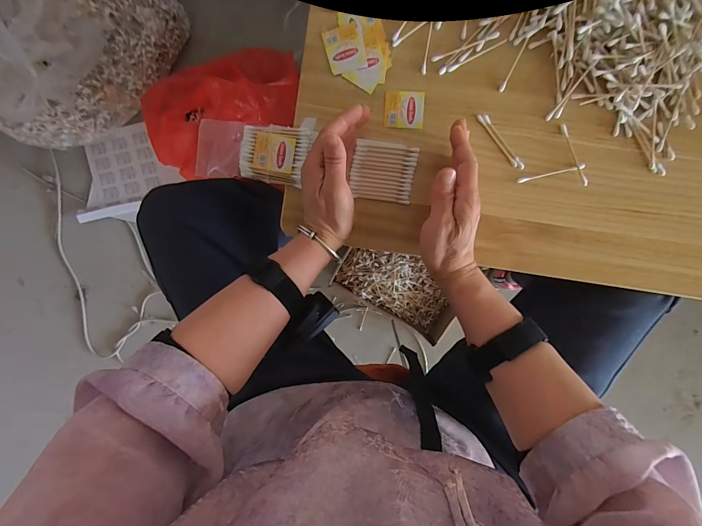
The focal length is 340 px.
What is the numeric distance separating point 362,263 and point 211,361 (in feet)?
2.014

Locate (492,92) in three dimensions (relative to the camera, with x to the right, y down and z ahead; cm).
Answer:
(15.7, -19.0, 37.7)

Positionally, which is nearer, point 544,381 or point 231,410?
point 544,381

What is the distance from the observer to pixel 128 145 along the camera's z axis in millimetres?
909

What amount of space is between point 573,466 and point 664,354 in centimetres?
92.6

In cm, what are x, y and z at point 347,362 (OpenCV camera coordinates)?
(-0.5, 14.3, 48.3)

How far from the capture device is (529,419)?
0.916 ft

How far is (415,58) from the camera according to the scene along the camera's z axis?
0.376m

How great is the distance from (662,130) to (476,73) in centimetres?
21.1

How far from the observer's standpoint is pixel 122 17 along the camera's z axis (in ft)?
2.476

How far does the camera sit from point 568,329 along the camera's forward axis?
0.456 meters

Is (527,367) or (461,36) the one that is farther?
(461,36)

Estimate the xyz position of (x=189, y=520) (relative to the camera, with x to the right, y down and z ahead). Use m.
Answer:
(-0.097, 0.154, 0.202)

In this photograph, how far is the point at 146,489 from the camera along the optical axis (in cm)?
20.4

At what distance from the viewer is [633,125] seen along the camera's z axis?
0.369 metres

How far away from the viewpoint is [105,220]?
934 mm

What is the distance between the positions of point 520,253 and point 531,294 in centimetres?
16.2

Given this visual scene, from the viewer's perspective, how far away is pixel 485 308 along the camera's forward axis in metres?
0.311

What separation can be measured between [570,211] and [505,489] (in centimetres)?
30.1

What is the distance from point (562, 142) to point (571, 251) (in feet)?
0.404

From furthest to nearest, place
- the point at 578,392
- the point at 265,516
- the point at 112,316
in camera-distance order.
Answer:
1. the point at 112,316
2. the point at 578,392
3. the point at 265,516

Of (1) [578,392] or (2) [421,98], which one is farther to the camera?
(2) [421,98]

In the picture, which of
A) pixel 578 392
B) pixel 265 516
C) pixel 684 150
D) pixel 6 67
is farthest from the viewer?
pixel 6 67
